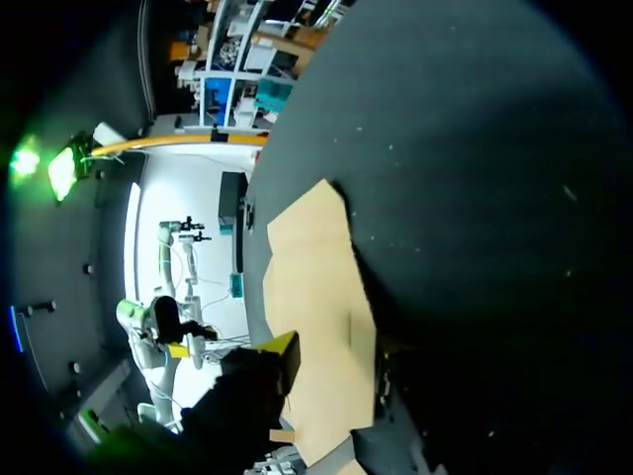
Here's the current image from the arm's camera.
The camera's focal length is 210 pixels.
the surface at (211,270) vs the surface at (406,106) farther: The surface at (211,270).
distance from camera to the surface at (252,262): 49.7 centimetres.
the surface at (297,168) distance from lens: 20.5 centimetres.
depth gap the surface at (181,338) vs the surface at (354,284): 21.4 centimetres.
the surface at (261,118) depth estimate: 272.9 centimetres.
